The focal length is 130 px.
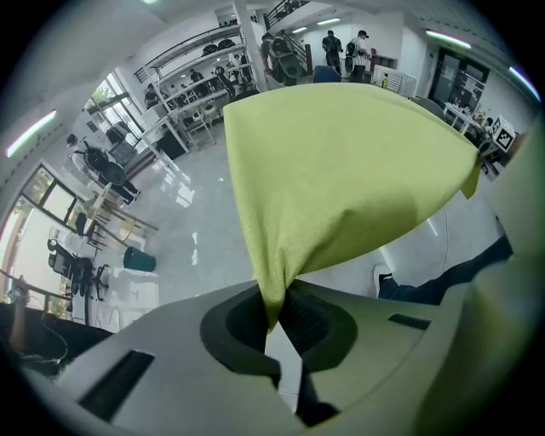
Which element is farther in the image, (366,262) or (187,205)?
(187,205)

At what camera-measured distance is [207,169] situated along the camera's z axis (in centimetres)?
169.4

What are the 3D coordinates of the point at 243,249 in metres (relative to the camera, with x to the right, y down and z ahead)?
(-0.238, 0.269, 1.043)

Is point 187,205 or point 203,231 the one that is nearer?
point 203,231

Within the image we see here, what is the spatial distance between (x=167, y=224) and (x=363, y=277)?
2.089 meters

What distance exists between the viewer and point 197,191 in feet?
4.972

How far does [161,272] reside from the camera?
1072mm

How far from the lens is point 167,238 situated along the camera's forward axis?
125.8cm

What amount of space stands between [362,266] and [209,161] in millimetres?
2278

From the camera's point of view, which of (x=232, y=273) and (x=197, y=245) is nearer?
(x=232, y=273)

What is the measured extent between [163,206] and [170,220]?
406 millimetres

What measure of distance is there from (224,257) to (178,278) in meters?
0.552

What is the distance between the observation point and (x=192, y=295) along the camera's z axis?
36.31 inches

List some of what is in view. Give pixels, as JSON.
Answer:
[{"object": "tablecloth", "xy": [341, 179]}]

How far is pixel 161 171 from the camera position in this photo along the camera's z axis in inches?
83.56

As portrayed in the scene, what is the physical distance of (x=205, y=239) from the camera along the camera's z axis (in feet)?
3.787

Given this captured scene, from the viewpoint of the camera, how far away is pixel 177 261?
1.102 m

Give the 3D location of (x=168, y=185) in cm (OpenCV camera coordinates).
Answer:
(-174.3, -52.9, 178.3)
